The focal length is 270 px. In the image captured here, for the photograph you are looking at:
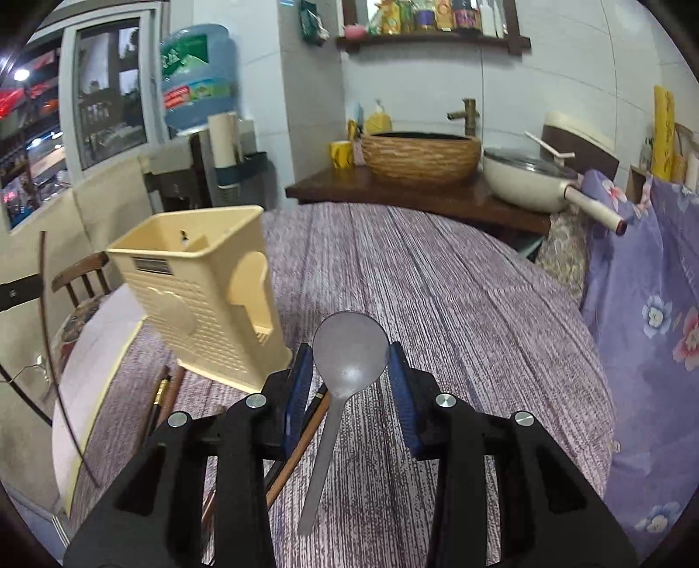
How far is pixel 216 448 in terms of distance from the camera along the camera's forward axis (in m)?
0.062

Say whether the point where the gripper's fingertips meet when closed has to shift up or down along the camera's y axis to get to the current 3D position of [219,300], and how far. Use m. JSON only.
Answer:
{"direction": "up", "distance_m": 0.025}

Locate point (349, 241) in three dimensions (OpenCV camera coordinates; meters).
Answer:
(-0.002, -0.069, 0.461)

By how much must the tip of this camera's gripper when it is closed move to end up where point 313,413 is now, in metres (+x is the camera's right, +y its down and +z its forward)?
(-0.032, 0.076, 0.079)

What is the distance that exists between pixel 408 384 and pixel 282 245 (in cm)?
41.5

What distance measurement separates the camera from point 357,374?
118mm

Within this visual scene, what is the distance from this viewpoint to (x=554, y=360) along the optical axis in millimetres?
221

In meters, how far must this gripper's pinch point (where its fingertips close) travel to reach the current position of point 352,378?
0.014

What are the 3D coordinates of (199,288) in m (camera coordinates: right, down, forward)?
(-0.094, 0.004, 0.149)

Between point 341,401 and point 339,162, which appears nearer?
point 341,401

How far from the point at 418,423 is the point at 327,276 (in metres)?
0.314

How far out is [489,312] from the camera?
0.295 m

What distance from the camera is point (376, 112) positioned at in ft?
3.039

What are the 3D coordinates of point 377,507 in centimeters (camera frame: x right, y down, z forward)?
(1.9, 16.0, 14.0)

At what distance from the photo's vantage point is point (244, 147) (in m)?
0.810

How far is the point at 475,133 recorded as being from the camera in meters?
0.792

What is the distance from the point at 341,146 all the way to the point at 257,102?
0.372 metres

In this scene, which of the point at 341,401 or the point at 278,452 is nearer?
the point at 278,452

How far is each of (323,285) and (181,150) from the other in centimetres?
68.0

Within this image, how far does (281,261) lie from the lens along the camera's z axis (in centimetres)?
42.1

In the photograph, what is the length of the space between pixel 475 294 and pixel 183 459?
344 millimetres

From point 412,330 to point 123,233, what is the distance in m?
1.042

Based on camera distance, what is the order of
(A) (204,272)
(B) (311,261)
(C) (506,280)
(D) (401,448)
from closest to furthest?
(A) (204,272), (D) (401,448), (C) (506,280), (B) (311,261)

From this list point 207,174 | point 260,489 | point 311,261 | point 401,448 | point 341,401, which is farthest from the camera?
point 207,174

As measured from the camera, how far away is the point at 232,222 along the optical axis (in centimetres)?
19.6

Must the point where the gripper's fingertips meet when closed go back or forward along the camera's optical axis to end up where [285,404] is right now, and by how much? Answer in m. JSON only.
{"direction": "back", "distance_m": 0.050}
